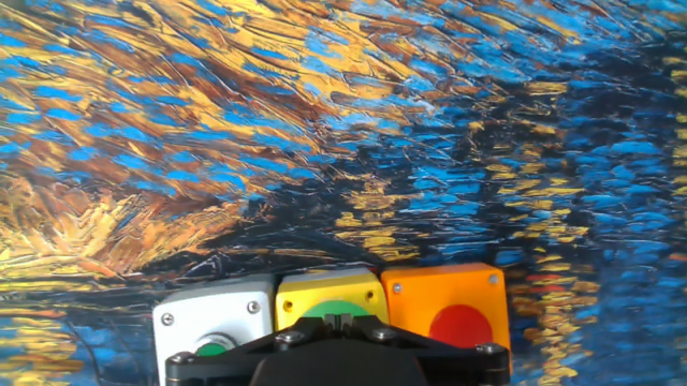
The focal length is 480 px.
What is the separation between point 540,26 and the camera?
0.39 meters

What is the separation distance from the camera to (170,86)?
0.37 m

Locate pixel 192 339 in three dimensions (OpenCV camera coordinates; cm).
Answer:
(-9.5, 9.2, 29.8)

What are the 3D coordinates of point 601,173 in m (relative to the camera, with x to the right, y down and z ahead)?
(0.205, -0.013, 0.392)

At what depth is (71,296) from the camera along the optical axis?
0.36 m

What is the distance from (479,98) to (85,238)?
0.32 m

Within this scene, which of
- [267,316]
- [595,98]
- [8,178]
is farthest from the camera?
[595,98]

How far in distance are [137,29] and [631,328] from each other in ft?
1.48

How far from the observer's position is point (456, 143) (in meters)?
0.38

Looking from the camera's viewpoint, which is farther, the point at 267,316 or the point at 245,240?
the point at 245,240

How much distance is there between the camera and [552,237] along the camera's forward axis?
1.272 ft

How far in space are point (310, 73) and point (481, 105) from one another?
0.450 ft

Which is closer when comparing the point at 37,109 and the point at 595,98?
the point at 37,109

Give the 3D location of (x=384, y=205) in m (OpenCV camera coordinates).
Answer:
(0.030, 0.013, 0.378)

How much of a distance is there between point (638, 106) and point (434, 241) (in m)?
0.20

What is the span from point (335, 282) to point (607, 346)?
23.3 centimetres

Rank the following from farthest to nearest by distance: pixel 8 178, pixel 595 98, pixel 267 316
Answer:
1. pixel 595 98
2. pixel 8 178
3. pixel 267 316

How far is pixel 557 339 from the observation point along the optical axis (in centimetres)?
38.6

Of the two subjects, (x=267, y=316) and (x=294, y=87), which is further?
(x=294, y=87)

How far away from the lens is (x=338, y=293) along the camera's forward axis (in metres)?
0.31

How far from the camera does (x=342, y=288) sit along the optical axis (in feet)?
1.03

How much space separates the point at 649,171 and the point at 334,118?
26.0cm

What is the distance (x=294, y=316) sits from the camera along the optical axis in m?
0.31
